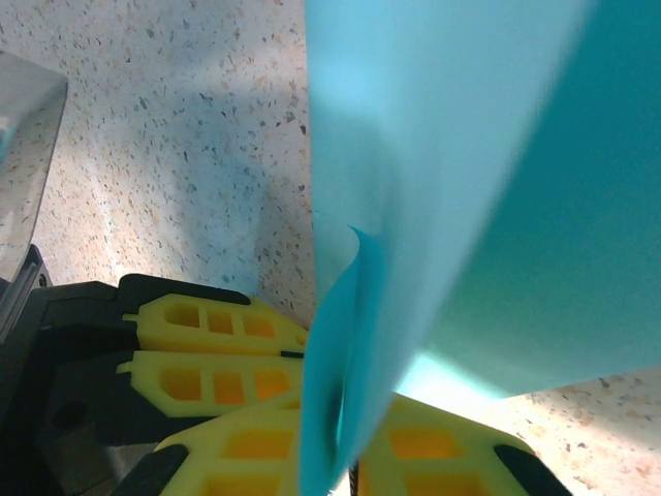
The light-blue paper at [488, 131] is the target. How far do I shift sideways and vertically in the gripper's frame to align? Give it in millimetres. 28 right, 59 up
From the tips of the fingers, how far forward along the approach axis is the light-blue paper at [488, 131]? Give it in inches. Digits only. 0.5
